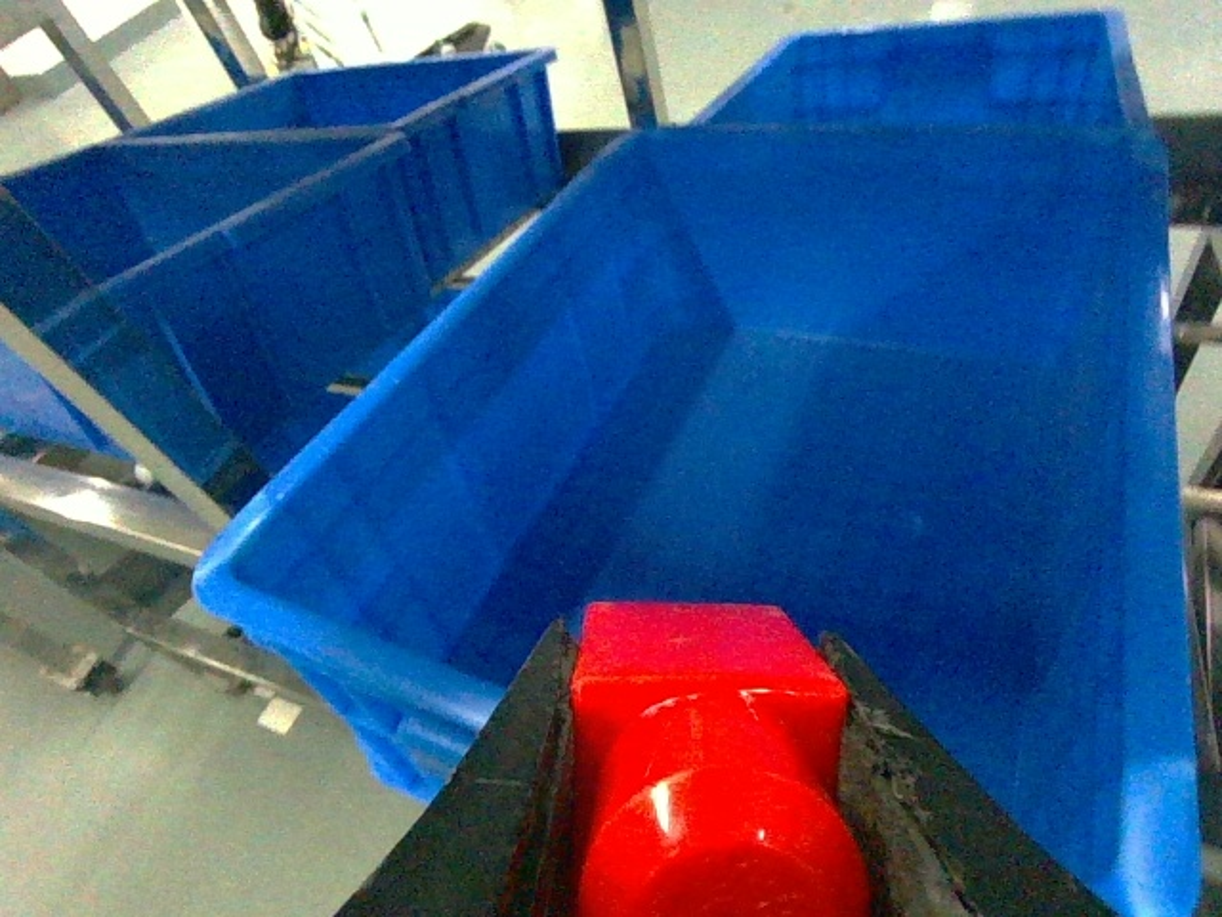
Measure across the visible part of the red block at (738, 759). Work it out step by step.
Physical size ≈ 2.8 cm
Endpoints: (575, 759), (839, 759)
Size in pixels = 839 − 575 = 264 px
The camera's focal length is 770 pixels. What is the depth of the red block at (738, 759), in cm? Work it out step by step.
Depth = focal length × physical size ÷ size in pixels = 770 × 2.8 ÷ 264 = 8.2 cm
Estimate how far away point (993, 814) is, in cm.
6.8
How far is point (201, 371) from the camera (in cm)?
57.9
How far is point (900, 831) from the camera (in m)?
0.069
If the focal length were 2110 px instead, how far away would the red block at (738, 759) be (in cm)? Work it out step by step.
Depth = focal length × physical size ÷ size in pixels = 2110 × 2.8 ÷ 264 = 22.4 cm
